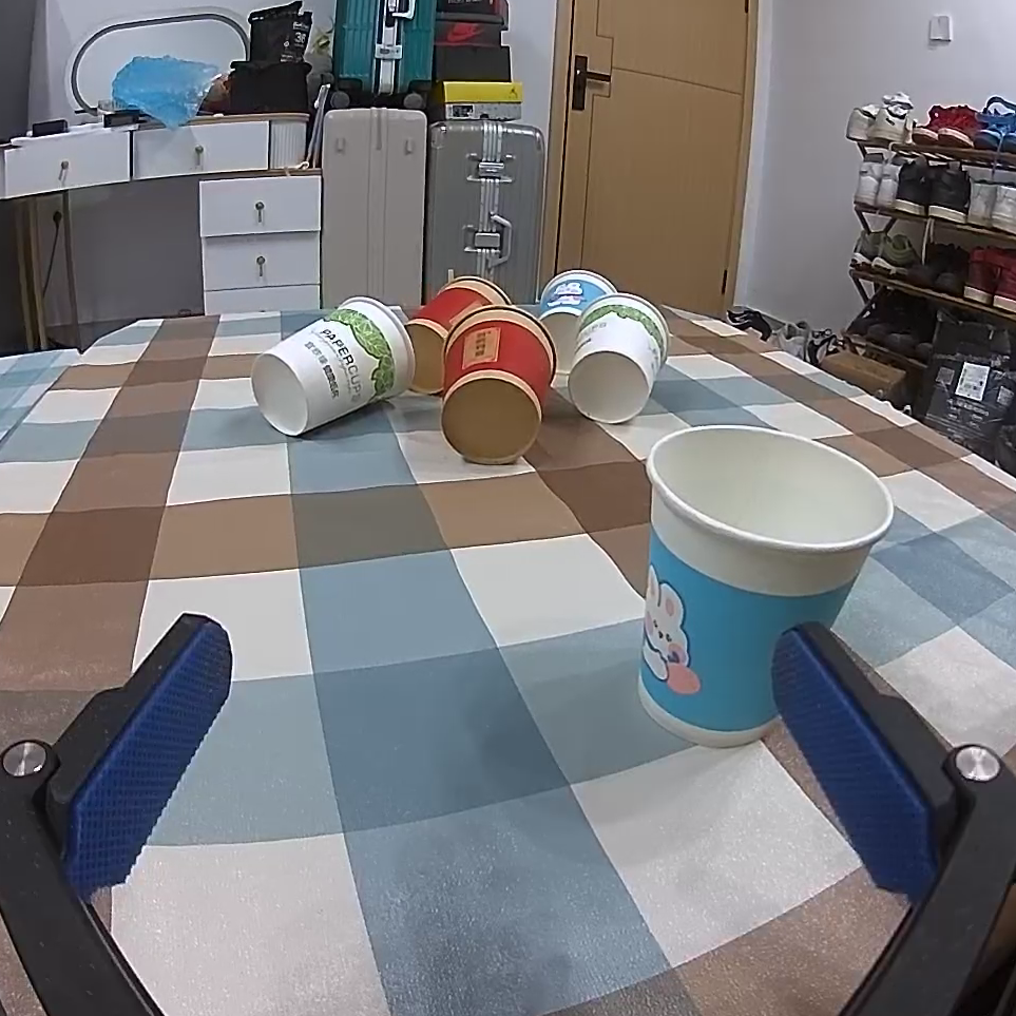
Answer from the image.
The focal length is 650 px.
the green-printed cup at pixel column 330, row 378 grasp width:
60 millimeters
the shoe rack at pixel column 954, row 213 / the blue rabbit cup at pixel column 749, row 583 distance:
1888 millimeters
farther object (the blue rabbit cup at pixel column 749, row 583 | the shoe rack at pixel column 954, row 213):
The shoe rack
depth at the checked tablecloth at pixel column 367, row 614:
234 millimeters
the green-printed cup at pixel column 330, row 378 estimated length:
104 millimeters
